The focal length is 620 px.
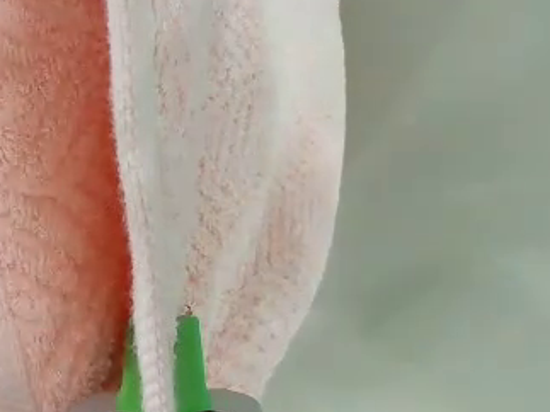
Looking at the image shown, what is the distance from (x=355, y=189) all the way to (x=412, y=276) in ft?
0.302

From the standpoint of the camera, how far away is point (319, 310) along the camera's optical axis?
54.8 centimetres

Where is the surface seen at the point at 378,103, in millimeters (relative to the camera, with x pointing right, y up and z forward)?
(85, 81, 489)

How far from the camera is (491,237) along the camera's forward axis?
50.3 centimetres

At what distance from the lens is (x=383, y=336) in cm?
54.5

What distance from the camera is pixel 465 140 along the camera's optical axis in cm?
48.5

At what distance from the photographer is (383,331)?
54.4 cm

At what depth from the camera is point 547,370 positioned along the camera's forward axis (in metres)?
0.528

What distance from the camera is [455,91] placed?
475 millimetres

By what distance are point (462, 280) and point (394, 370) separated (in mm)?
106

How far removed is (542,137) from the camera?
18.61 inches

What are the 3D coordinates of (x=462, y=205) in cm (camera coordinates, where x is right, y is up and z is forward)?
(15.7, 0.0, 50.0)

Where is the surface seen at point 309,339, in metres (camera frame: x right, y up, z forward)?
(0.033, -0.122, 0.558)

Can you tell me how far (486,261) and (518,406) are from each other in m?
0.155

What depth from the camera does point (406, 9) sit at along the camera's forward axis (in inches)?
18.24
